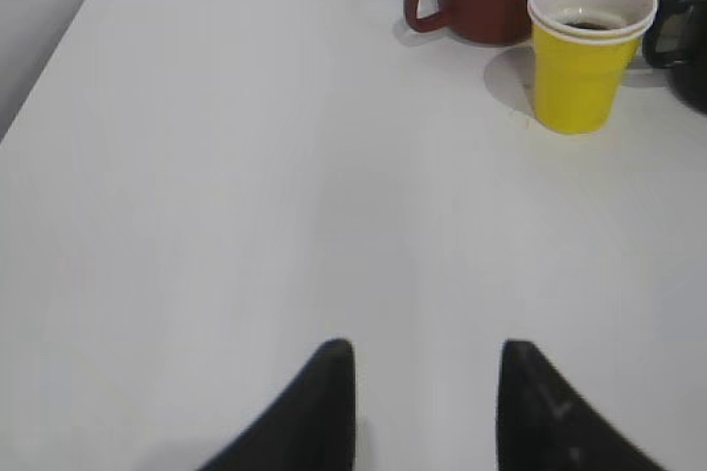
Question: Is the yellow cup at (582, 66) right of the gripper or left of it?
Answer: right

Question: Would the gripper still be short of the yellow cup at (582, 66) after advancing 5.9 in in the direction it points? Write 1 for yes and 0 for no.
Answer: 1

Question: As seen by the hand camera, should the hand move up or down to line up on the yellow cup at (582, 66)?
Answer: up

